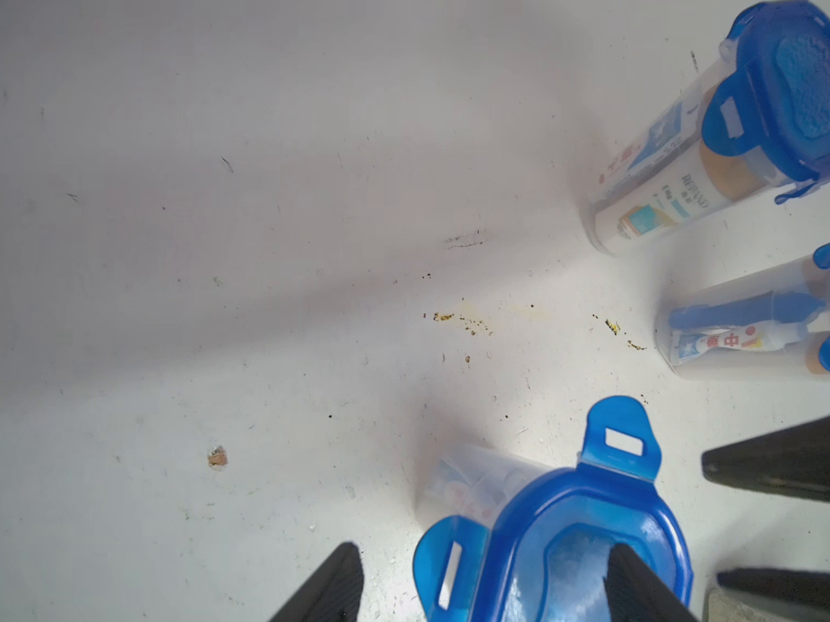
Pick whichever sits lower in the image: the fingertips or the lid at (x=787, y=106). the fingertips
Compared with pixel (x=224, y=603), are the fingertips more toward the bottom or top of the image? top
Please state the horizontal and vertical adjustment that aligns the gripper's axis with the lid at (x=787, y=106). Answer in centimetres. right by 15.4 cm and up by 10.7 cm
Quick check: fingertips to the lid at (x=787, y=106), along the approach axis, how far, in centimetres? roughly 14.4 cm
